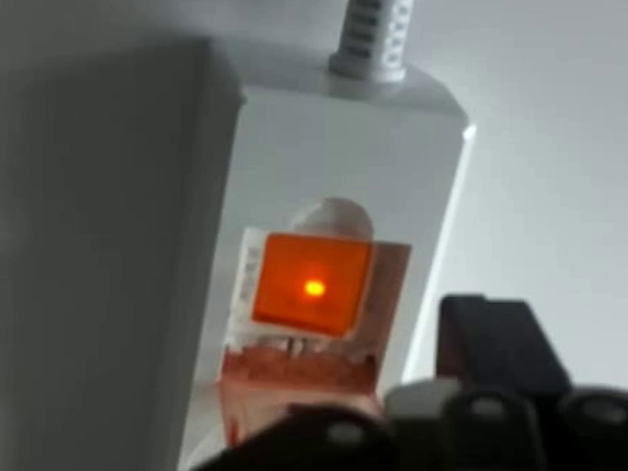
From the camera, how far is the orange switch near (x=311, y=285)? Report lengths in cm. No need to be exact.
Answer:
Somewhere near 21 cm.
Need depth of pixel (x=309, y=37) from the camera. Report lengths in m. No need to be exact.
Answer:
Somewhere near 0.22 m.
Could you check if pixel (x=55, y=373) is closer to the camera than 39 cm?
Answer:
Yep.
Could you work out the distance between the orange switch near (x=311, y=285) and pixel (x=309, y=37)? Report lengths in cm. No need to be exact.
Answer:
approx 6 cm
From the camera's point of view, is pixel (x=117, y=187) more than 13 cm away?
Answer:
Yep.
